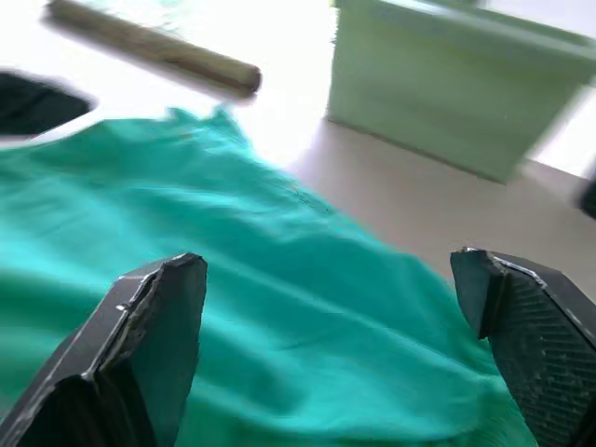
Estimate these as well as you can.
Depth-wise, of pixel [42, 235] and pixel [491, 307], the nearer is pixel [491, 307].
Looking through the camera, pixel [136, 292] is about 7.0 cm away.
Relative to the camera, pixel [416, 305] sits at a depth of 19.0 cm.
In this image, the depth of pixel [273, 182] is roughly 25.7 cm.
Pixel [475, 291] appears at a camera distance of 8.7 cm.
The vector from pixel [136, 292] to pixel [416, 305] has a length of 15.5 cm.
Measured from the camera, pixel [164, 317] is 6.8 cm away.
